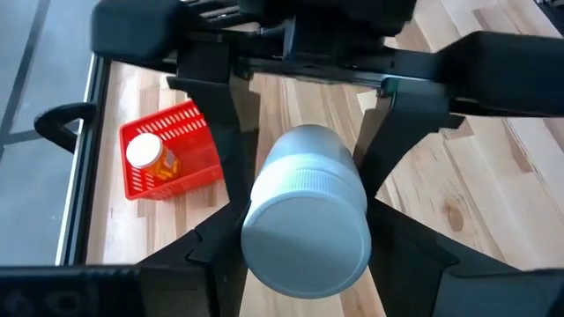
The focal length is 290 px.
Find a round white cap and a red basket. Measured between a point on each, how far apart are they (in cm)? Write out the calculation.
Round white cap: pixel (144, 151), depth ≈ 35.1 cm
Red basket: pixel (177, 123), depth ≈ 40.9 cm
Offset across the image ≈ 4.6 cm
Depth offset = 40.9 − 35.1 = 5.8 cm
Total distance = √(offset across the image² + depth offset²) = √(4.6² + 5.8²) = 7.4 cm
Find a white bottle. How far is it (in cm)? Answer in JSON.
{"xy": [306, 245], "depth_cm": 7.7}
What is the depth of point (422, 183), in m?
0.359
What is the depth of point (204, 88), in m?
0.117
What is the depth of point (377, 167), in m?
0.125
